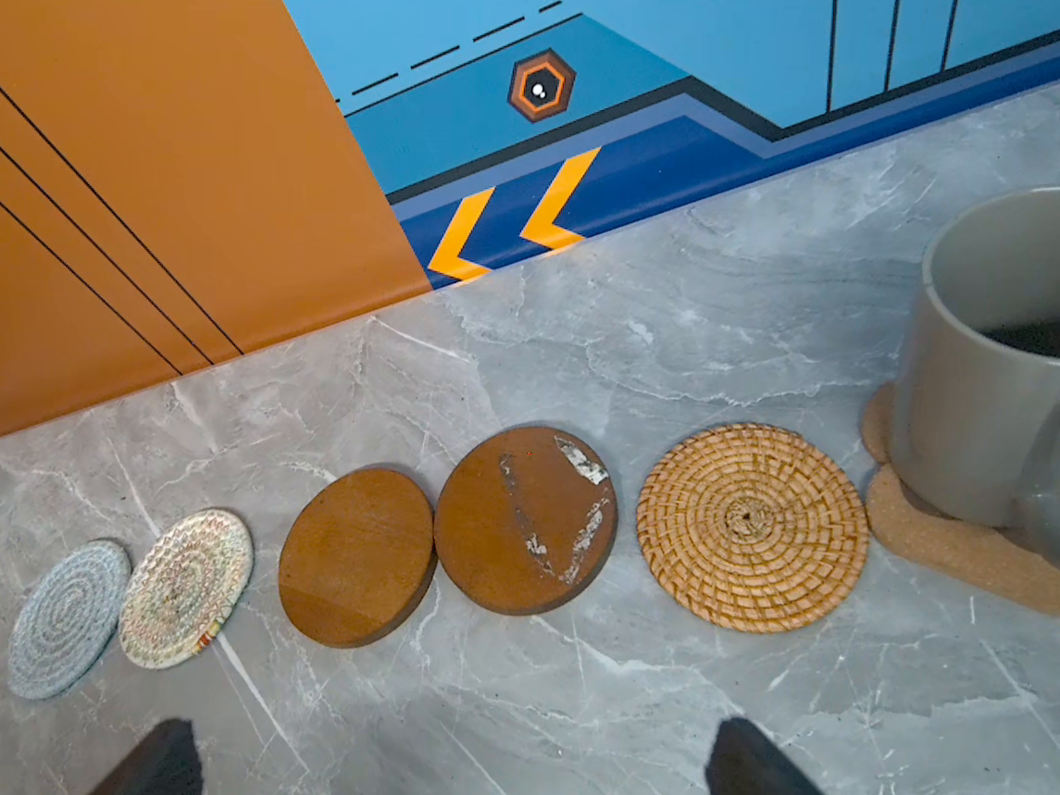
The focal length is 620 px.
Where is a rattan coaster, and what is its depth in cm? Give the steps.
Location: (752, 518)
Edges: (679, 602), (826, 455)
Size in the image = sqrt((826 - 679)^2 + (602 - 455)^2) = 208 px
Physical size ≈ 10.5 cm
Depth = focal length * physical size / size in the image = 620 * 10.5 / 208 = 31.3 cm
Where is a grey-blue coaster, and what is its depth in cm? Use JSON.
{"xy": [67, 623], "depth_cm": 45.7}
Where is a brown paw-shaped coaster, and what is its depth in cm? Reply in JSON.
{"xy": [974, 553], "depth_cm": 27.5}
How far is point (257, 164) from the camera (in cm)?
46.3
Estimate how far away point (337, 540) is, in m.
0.401
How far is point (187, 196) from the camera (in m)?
0.482
